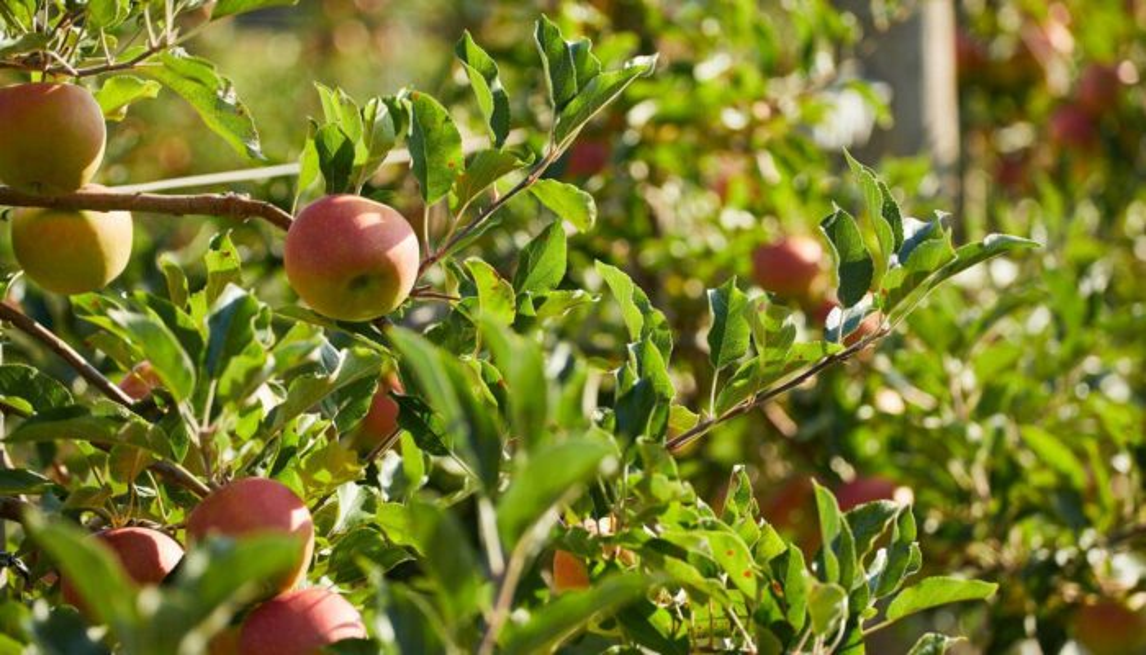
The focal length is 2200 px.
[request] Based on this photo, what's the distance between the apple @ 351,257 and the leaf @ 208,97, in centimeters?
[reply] I get 16 centimeters.
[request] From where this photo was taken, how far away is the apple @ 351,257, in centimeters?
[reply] I'd estimate 117 centimeters.
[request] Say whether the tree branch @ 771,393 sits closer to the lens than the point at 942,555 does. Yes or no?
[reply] yes
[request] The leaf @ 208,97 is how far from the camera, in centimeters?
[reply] Looks like 126 centimeters.
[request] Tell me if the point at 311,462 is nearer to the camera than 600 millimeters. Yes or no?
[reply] no
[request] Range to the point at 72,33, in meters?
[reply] Roughly 1.25 meters from the viewpoint.
